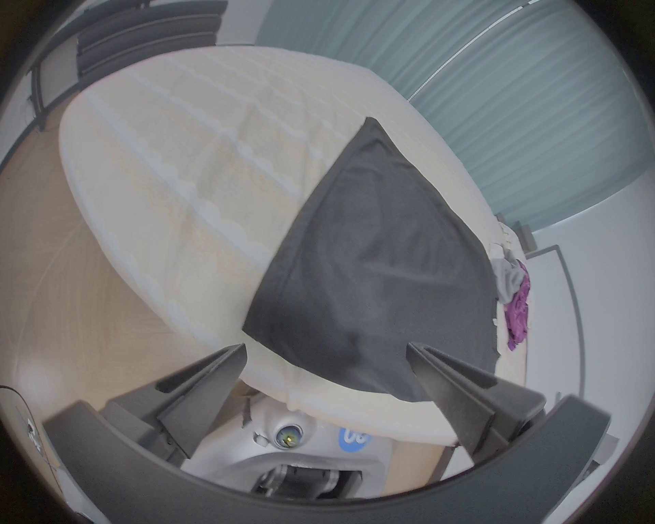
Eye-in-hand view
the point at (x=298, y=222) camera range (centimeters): 16
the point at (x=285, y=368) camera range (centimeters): 13
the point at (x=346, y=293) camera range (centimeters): 16
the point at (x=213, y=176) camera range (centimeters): 13
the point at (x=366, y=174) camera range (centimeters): 24
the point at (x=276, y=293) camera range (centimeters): 13
